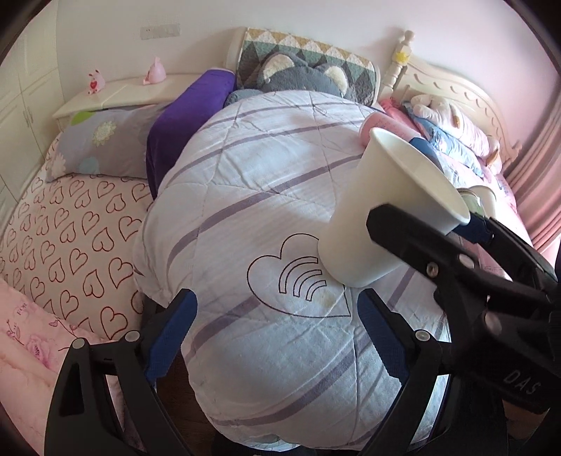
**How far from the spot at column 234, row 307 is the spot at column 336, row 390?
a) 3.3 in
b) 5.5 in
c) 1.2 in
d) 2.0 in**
a

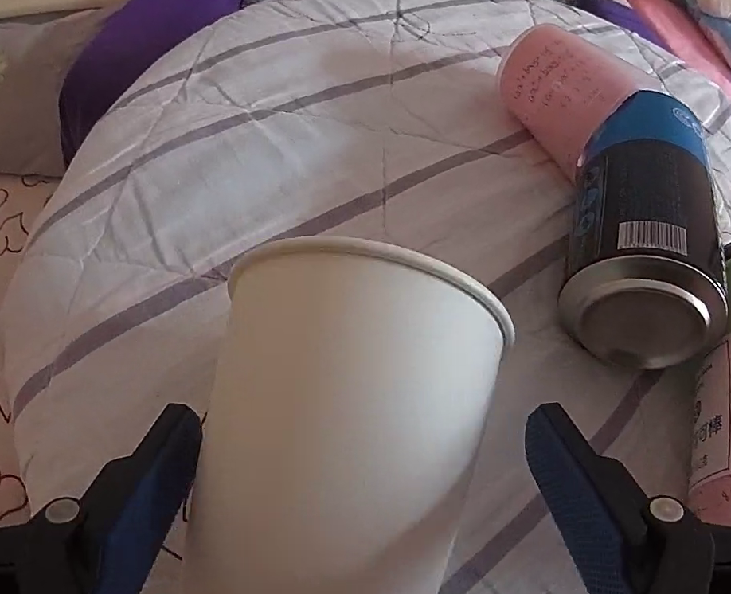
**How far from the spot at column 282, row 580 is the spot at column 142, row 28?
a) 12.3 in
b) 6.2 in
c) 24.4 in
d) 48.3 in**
c

